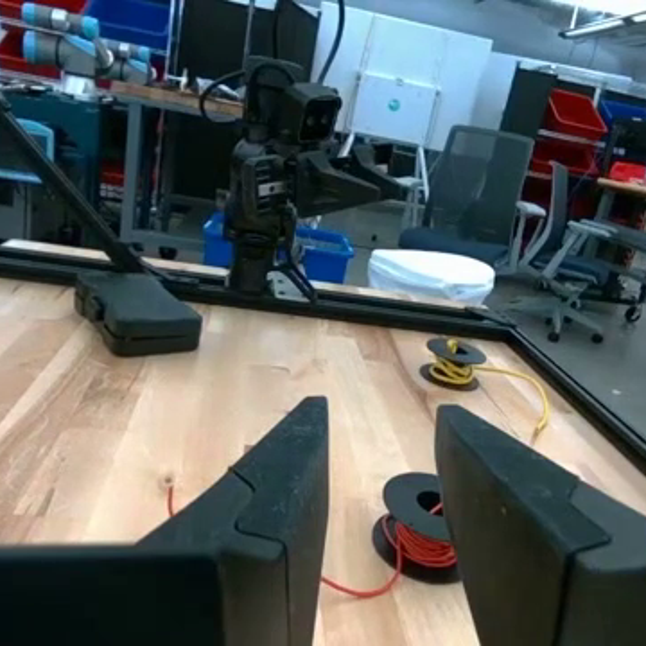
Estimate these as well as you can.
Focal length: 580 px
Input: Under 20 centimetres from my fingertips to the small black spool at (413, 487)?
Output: Nope.
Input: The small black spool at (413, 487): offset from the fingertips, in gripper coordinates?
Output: Right 4.3 centimetres; down 17.6 centimetres; forward 22.3 centimetres.
